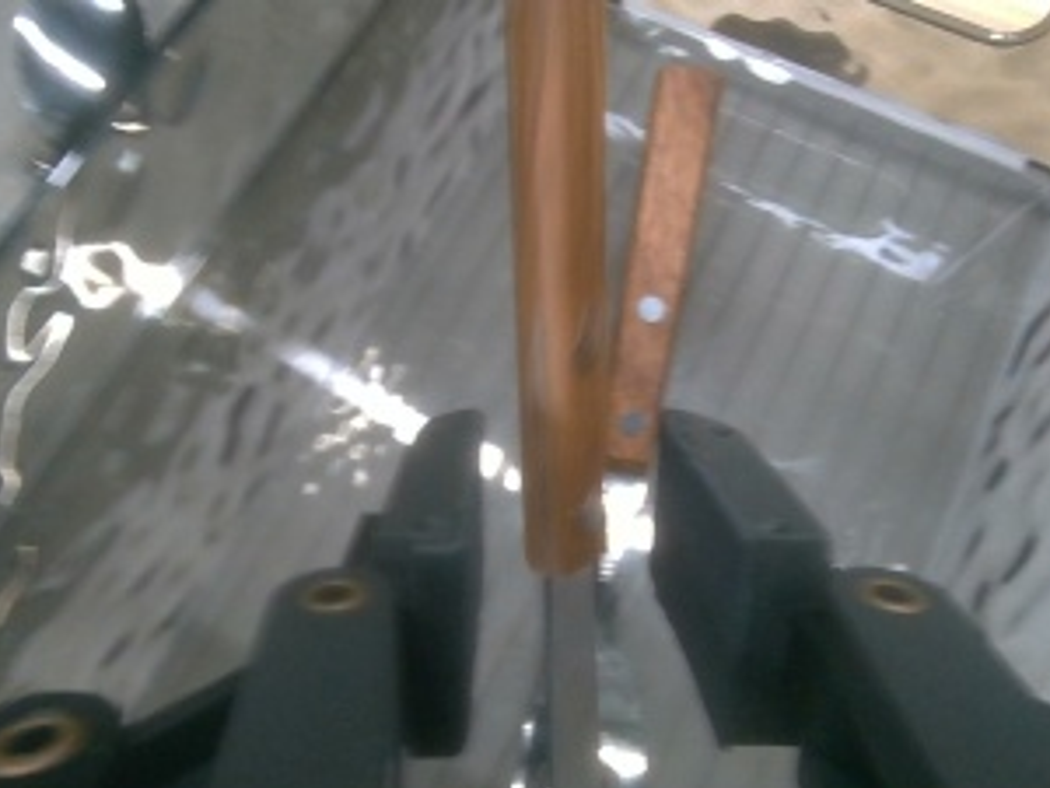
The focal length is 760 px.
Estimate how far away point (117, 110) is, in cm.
21.0
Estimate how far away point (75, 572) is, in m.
0.180
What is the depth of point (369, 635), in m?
0.065
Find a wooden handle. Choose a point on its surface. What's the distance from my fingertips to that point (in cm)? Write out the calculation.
Where the fingertips would meet: pixel (563, 465), depth: about 11.2 cm
Wooden handle: pixel (687, 92), depth: about 18.1 cm
Forward = object depth - fingertip depth = 18.1 - 11.2 = 6.9 cm
Right of the fingertips: about 3.5 cm
Down from the fingertips: about -8.5 cm
Straight-line distance = sqrt(forward^2 + right^2 + down^2) = sqrt(6.9^2 + 3.5^2 + (-8.5)^2) = 11.5 cm
